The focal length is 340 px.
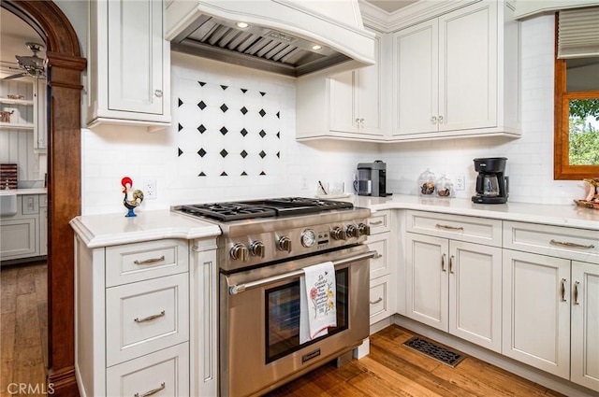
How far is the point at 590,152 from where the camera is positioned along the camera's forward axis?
2342mm

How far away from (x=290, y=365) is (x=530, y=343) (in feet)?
4.57

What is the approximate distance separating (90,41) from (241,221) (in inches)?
49.8

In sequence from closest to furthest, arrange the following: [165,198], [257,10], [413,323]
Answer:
[257,10] < [165,198] < [413,323]

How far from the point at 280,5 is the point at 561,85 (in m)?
2.05

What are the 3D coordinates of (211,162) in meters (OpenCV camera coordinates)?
(-0.61, -0.25, 2.38)

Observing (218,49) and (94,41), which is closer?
(94,41)

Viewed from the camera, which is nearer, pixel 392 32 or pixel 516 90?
pixel 516 90

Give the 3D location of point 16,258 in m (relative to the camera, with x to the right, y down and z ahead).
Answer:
(-3.80, 0.80, 4.59)

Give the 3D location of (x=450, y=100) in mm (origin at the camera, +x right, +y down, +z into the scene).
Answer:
(1183, -769, 2676)

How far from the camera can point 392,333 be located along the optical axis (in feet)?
8.66

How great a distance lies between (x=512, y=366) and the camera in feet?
6.98

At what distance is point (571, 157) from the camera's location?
2.39m

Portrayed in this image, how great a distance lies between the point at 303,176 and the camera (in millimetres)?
2896

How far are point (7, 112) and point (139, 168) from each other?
4.49 meters

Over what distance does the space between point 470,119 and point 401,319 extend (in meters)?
1.66

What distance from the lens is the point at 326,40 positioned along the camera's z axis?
1945 mm

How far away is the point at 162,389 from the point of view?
1.53 metres

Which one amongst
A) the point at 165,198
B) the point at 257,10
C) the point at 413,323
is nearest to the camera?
the point at 257,10

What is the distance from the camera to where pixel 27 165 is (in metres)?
5.17

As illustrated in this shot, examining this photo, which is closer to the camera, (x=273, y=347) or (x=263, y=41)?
(x=273, y=347)

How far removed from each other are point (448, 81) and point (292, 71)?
1232mm

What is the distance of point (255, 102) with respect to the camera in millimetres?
2580
